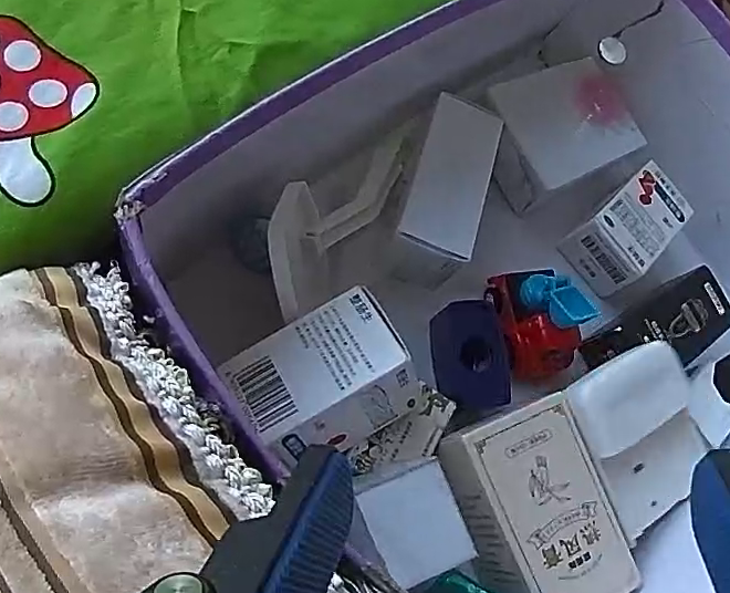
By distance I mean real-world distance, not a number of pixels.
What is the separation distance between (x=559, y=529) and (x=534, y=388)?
0.082 meters

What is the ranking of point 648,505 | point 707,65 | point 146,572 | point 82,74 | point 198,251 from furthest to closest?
point 707,65 > point 648,505 > point 198,251 > point 82,74 > point 146,572

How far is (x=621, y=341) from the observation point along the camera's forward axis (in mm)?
321

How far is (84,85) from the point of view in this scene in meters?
0.200

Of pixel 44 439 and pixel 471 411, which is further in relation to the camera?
pixel 471 411

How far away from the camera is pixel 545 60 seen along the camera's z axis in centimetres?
39.3

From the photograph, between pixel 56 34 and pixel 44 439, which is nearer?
pixel 44 439

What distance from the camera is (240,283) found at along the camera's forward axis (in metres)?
0.275

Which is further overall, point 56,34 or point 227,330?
point 227,330

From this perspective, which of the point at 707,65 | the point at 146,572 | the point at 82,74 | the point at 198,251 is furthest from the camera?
the point at 707,65

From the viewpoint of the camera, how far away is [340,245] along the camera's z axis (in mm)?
304

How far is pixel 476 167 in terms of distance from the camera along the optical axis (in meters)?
0.313

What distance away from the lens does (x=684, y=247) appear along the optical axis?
0.395 meters

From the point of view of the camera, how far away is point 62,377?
0.143 meters

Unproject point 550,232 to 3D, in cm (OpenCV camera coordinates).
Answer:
(10.1, -3.5, 36.4)

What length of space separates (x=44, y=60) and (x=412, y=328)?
19.7 cm

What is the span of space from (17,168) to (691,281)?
323 millimetres

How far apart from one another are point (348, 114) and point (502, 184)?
0.124m

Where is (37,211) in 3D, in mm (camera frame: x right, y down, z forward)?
(-99, -24, 185)

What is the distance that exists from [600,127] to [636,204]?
0.163ft

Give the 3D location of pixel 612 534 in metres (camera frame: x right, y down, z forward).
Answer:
(0.102, 0.104, 0.267)

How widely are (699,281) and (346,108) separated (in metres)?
0.218

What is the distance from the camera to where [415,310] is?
31.8 centimetres
